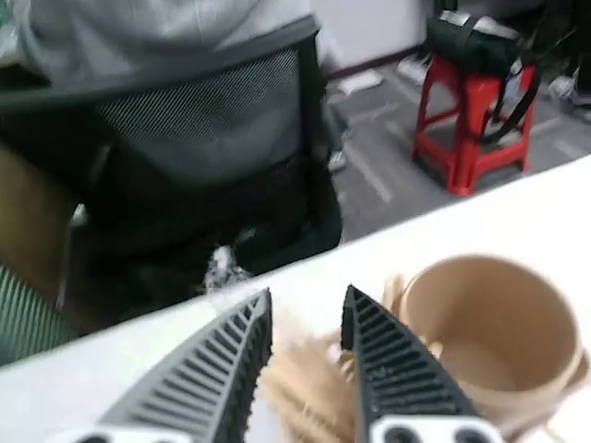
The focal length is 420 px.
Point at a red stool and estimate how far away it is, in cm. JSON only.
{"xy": [463, 163], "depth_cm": 137.3}
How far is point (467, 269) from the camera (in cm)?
21.2
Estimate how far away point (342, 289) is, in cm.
39.7
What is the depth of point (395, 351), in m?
0.098
